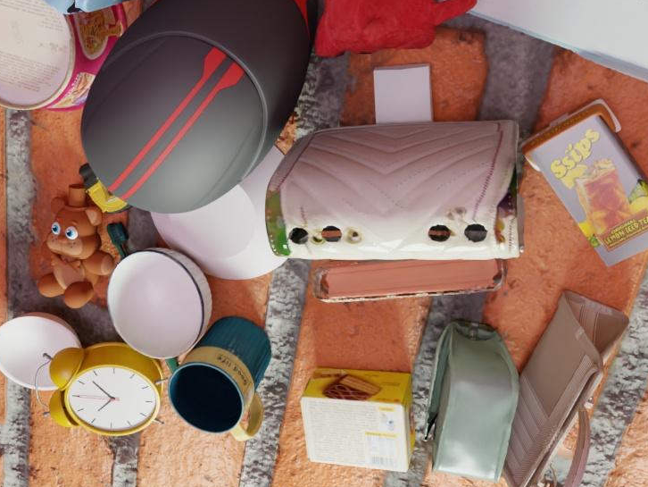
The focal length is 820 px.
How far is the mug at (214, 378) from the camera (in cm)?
86.8
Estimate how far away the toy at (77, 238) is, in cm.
90.2
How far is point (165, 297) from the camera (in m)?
0.845
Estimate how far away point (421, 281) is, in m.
0.768
